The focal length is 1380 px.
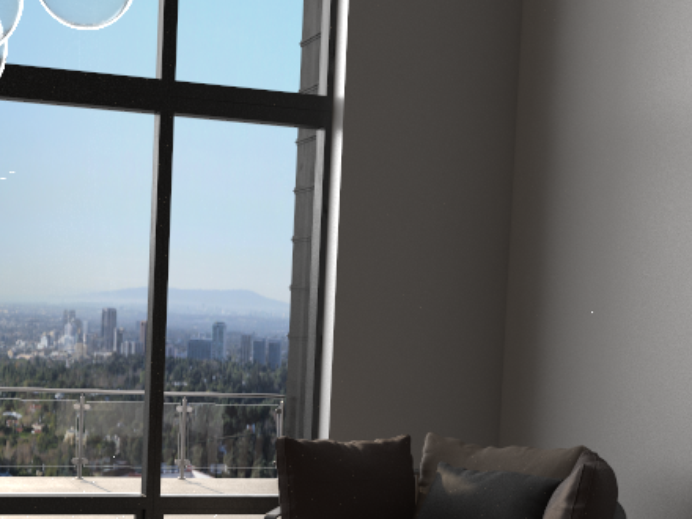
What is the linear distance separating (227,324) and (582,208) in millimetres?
1861

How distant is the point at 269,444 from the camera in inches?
279

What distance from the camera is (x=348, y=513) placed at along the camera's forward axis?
5.65 meters

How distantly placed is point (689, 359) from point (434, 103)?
2.13 m

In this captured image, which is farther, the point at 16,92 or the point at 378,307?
the point at 378,307

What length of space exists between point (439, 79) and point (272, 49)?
861mm

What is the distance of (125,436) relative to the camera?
682cm

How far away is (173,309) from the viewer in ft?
22.7

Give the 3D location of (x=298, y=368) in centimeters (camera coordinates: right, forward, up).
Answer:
(-25, 715, -57)

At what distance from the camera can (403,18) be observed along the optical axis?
712 centimetres

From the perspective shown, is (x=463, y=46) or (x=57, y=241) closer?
(x=57, y=241)

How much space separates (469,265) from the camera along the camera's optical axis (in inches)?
284

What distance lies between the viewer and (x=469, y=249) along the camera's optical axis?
23.7ft

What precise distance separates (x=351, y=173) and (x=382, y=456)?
5.52 ft

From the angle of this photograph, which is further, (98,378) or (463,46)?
(463,46)

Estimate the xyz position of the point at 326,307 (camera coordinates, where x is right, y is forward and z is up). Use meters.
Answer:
(-0.10, 7.06, -0.25)

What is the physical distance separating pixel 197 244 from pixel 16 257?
90cm

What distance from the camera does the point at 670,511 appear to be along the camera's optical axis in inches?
225

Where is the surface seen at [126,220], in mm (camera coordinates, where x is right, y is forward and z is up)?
(-1089, 6865, 186)

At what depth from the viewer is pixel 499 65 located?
23.9 feet

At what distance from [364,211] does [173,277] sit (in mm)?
1014
